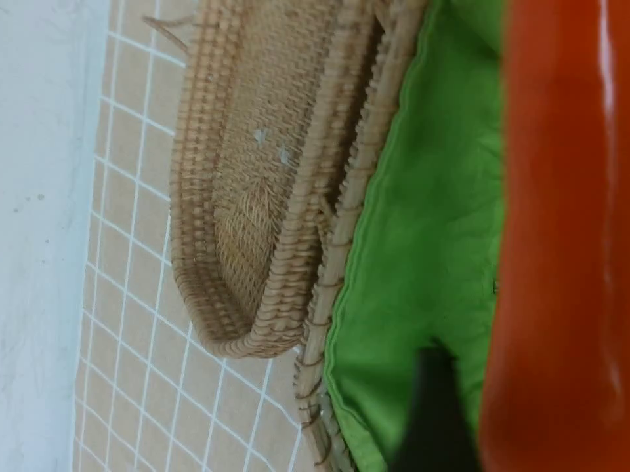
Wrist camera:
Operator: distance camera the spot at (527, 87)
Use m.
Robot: I'd estimate 0.12 metres.
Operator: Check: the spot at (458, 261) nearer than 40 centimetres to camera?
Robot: Yes
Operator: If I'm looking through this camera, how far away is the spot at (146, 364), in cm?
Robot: Approximately 51 centimetres.
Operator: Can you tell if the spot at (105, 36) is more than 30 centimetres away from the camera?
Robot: Yes
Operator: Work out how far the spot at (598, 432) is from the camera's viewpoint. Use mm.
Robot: I'd say 103 millimetres.
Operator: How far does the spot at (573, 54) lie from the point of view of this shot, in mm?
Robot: It's 114 millimetres away.
